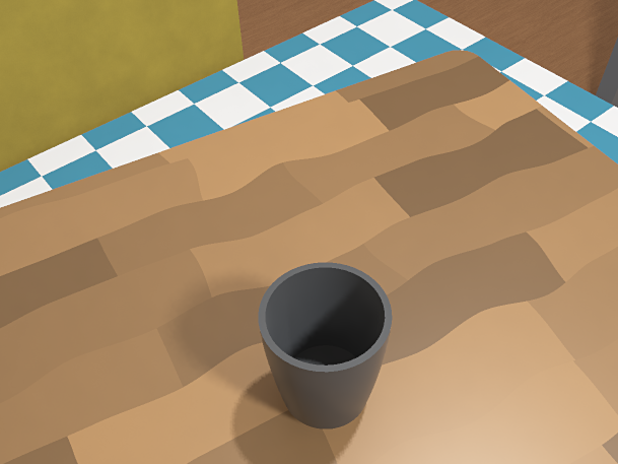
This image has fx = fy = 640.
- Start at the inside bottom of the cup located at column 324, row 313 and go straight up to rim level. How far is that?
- 51 mm
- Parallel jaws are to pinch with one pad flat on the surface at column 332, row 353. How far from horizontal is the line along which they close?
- 90 degrees
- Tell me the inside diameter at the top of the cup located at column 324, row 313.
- 46 mm
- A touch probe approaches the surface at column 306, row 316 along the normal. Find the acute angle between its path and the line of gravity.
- 84 degrees
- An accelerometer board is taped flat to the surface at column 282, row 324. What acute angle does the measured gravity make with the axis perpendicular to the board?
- 85 degrees
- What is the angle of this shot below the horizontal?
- 47 degrees
